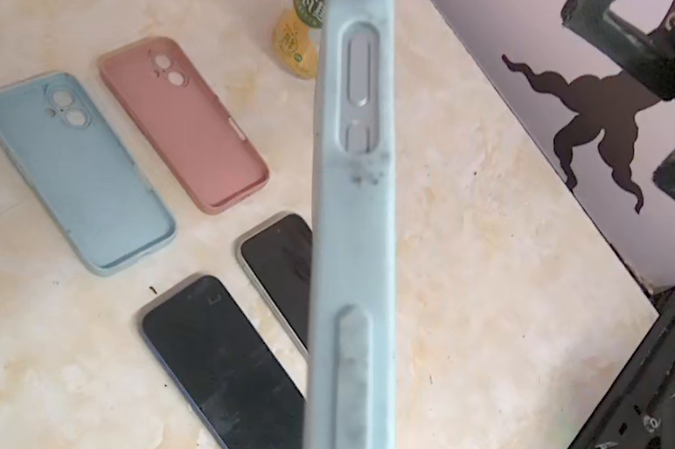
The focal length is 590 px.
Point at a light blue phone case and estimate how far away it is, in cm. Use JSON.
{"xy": [104, 205], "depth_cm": 43.4}
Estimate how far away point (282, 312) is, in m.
0.464
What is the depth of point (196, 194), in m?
0.471
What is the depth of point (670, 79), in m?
0.228
